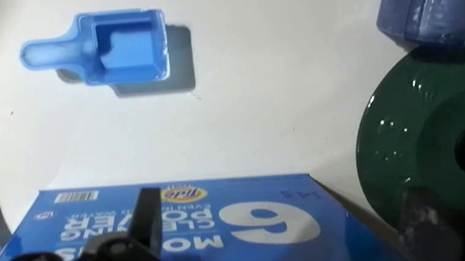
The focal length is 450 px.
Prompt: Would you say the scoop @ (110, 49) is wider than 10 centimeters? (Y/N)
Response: N

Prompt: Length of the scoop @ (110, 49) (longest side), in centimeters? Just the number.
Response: 13

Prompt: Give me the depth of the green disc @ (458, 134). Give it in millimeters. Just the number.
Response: 485

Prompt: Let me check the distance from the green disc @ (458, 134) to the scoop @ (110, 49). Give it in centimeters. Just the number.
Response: 38

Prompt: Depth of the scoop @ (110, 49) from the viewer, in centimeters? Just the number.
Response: 42

